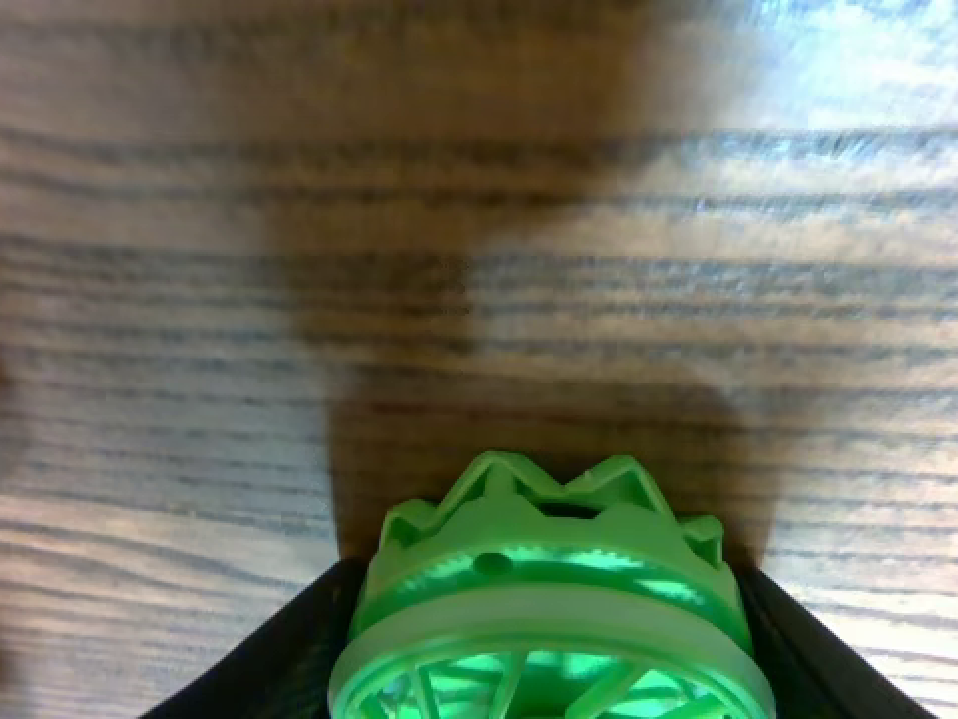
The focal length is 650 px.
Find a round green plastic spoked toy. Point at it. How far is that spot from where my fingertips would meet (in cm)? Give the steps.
Where the fingertips would meet: pixel (547, 591), depth ≈ 9.5 cm
Round green plastic spoked toy: pixel (549, 608), depth ≈ 6.8 cm
Ahead = object depth - fingertip depth = 6.8 - 9.5 = -2.7 cm
Right of the fingertips ≈ 0.1 cm
Down from the fingertips ≈ -0.8 cm
Distance = √(ahead² + right² + down²) = √((-2.7)² + 0.1² + (-0.8)²) = 2.8 cm
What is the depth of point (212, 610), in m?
0.10
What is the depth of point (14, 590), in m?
0.10
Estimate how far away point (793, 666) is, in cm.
7.0
